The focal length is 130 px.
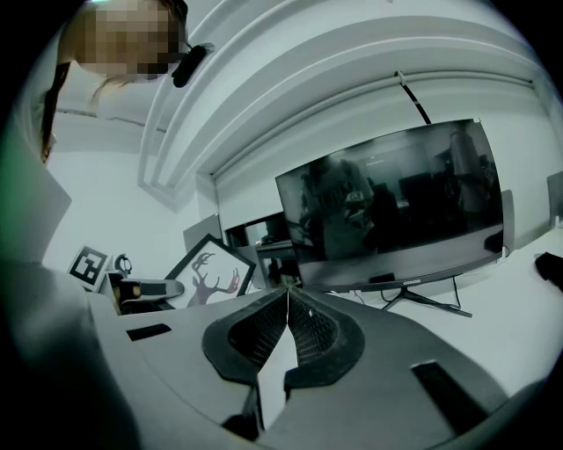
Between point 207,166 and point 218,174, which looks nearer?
point 207,166

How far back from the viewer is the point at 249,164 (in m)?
1.007

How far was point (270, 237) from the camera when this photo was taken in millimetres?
1042

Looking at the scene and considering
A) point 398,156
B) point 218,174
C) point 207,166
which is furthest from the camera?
point 218,174

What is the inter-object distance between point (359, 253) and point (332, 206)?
5.27 inches

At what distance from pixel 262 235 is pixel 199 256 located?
2.734 feet

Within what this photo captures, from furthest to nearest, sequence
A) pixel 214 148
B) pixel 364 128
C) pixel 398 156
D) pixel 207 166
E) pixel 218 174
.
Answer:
pixel 218 174
pixel 207 166
pixel 214 148
pixel 364 128
pixel 398 156

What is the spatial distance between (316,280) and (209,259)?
28.8 centimetres

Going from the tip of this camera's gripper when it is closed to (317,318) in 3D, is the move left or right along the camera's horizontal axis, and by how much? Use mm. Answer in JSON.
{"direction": "right", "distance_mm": 25}

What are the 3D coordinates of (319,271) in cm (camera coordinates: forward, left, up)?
(35.5, -9.4, -13.5)

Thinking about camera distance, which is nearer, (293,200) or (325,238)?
(325,238)

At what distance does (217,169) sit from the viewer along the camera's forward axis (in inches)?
46.41

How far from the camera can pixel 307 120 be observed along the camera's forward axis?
731mm

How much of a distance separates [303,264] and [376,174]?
0.994ft

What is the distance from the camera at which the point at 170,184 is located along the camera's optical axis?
4.690ft

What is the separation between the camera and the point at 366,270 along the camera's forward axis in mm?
292

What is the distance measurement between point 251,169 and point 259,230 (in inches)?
20.02

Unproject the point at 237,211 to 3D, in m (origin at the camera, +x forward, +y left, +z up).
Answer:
(1.123, 0.434, 0.105)

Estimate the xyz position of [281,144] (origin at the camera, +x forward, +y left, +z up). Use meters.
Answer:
(0.846, 0.037, 0.550)

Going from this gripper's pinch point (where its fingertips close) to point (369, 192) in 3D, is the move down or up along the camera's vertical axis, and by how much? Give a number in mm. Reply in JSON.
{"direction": "up", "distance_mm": 124}

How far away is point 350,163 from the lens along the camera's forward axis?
0.277 metres

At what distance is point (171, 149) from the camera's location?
1.110 metres

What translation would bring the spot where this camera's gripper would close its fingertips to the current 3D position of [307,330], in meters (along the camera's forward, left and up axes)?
(-0.031, -0.021, -0.020)

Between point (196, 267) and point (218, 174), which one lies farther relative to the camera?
point (218, 174)

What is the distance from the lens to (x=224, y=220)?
1230 mm

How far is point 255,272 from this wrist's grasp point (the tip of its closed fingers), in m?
0.616

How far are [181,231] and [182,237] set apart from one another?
126 millimetres
